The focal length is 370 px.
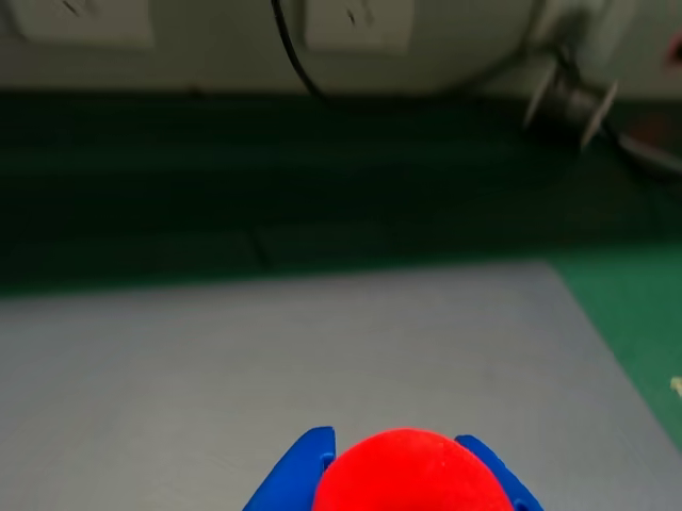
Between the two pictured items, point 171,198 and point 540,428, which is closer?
point 540,428

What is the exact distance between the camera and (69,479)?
164 mm

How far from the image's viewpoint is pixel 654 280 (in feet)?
0.872

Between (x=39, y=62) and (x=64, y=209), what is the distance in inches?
4.74

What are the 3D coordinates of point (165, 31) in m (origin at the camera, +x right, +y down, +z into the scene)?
(-0.131, -0.173, 0.279)

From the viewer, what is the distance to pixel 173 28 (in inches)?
10.96

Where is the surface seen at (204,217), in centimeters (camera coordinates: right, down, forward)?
(-10.0, -3.2, 27.6)

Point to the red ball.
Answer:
(404, 475)

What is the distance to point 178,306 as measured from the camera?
231 mm

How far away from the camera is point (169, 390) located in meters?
0.195

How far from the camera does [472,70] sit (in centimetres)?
35.6

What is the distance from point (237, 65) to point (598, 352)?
336 mm

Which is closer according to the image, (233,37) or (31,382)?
(31,382)

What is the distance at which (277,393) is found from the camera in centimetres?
19.8

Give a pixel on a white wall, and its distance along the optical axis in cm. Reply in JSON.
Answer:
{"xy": [214, 44], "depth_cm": 29.3}

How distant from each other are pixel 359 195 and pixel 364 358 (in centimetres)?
14.6

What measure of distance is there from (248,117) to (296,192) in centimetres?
9.6

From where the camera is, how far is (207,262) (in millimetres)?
254
